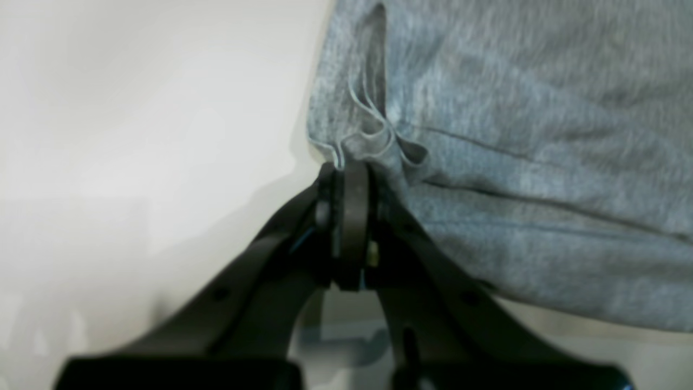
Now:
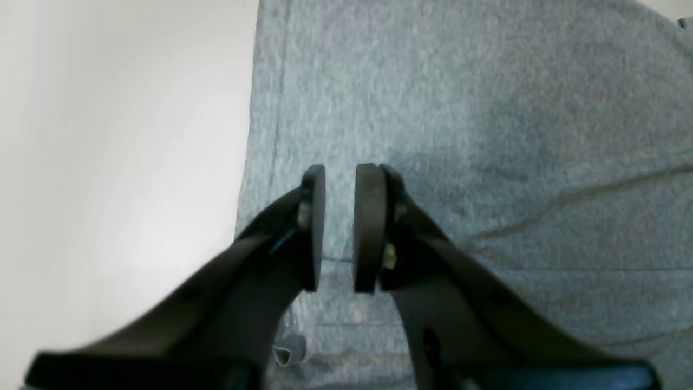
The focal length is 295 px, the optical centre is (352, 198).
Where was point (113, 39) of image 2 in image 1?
out of view
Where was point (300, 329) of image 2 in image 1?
hidden
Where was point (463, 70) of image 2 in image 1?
out of view
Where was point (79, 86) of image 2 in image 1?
out of view
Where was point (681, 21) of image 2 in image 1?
out of view
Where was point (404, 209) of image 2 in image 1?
on the gripper
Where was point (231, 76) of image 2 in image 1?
out of view
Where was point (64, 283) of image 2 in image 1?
out of view
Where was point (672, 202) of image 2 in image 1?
out of view
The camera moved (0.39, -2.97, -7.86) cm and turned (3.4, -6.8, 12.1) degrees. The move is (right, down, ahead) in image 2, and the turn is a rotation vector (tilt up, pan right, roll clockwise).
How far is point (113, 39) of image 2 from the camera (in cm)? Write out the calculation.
In image 1: out of view, so can't triangulate
Depth by eye ≈ 18.7 cm
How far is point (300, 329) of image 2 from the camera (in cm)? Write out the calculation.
In image 1: hidden, so can't triangulate
Depth by eye ≈ 18.6 cm
